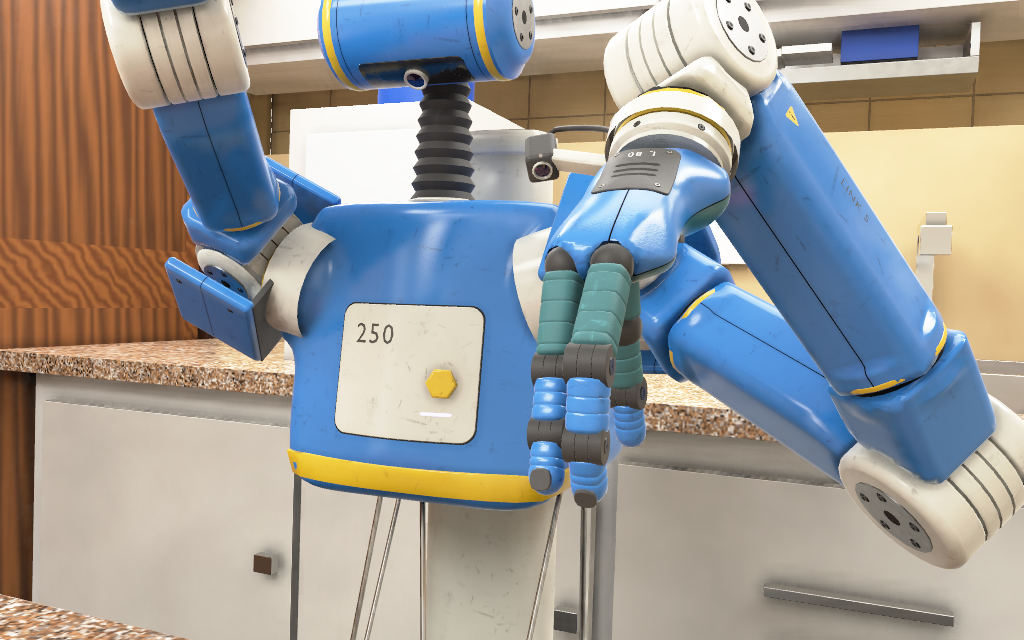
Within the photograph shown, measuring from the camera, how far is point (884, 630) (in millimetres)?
1454

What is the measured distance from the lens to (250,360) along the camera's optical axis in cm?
213.8

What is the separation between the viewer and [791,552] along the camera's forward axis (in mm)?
1510

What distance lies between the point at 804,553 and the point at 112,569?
166.2 centimetres

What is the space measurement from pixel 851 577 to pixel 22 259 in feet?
7.043

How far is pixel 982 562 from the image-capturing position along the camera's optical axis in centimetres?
139.5

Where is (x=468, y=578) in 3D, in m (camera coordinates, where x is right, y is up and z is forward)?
(-0.053, -0.314, 1.031)

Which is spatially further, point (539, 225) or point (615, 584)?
point (615, 584)

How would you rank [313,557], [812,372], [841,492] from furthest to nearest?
[313,557] > [841,492] > [812,372]

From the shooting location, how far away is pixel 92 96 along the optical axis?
2.454 m

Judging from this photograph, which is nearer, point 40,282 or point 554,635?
point 554,635

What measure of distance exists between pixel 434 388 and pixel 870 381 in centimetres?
43.7

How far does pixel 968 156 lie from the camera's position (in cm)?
210.5

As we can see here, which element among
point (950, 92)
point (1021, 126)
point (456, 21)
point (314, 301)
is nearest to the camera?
point (456, 21)

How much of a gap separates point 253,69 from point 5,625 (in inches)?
91.17

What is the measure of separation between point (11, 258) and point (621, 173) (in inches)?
91.13

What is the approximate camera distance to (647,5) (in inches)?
85.87

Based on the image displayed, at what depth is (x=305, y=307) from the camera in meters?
0.905

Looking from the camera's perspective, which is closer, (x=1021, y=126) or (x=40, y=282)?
(x=1021, y=126)

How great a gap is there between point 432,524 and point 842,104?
2036 millimetres

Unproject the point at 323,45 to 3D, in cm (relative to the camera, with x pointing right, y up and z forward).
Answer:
(-18.8, 27.4, 84.9)

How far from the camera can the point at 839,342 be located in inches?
19.15

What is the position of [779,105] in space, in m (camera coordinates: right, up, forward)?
(0.141, 0.113, 0.449)
